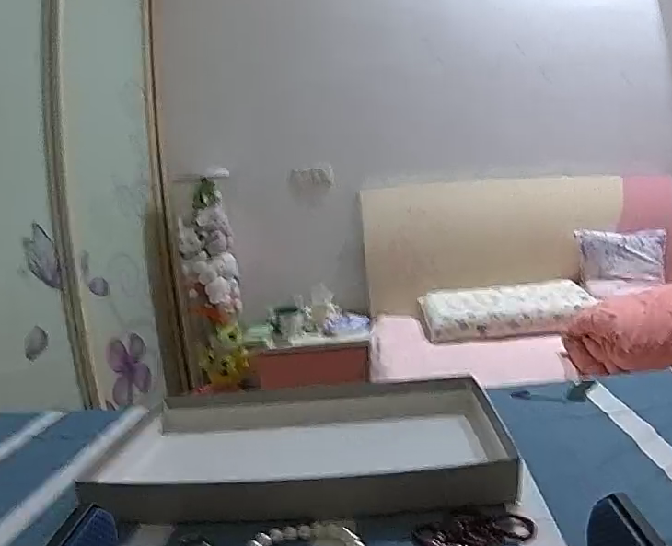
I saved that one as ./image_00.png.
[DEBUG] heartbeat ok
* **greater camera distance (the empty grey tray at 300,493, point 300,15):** Point 300,15.
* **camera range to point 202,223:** 2.28 metres.
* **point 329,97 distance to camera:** 2.40 metres.
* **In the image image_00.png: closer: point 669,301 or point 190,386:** Point 669,301.
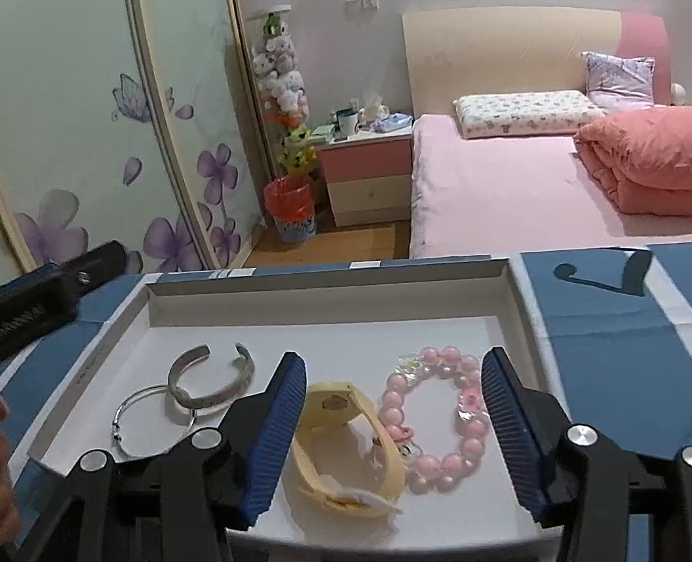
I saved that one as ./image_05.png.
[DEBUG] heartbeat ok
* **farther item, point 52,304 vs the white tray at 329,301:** The white tray at 329,301.
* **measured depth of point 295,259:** 1.89 metres.
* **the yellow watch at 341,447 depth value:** 0.21 metres.
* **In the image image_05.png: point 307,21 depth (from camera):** 1.79 metres.
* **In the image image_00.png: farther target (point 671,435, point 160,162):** Point 160,162.
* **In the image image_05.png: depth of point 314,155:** 2.02 metres.
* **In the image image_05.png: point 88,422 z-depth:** 0.26 metres.
